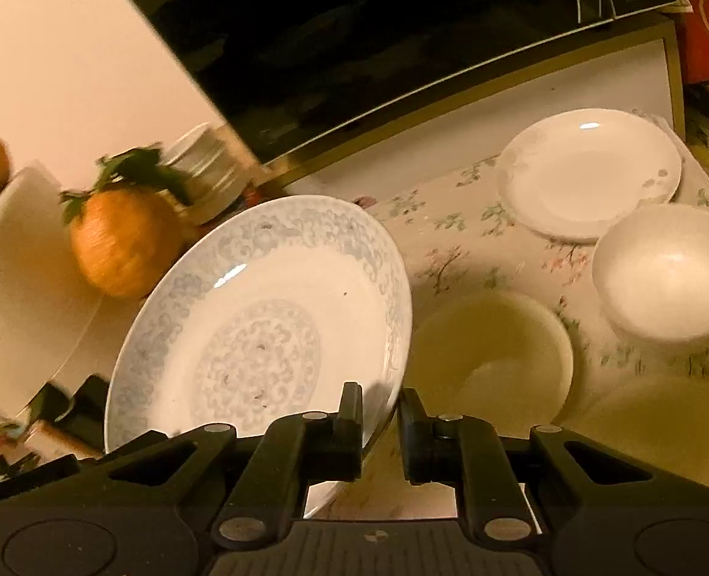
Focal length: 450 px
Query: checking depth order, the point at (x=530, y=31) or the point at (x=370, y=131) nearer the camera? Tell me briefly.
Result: The point at (x=530, y=31).
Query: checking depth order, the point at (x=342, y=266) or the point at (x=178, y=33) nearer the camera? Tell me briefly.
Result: The point at (x=342, y=266).
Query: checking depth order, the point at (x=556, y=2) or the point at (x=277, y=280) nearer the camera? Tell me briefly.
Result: The point at (x=277, y=280).
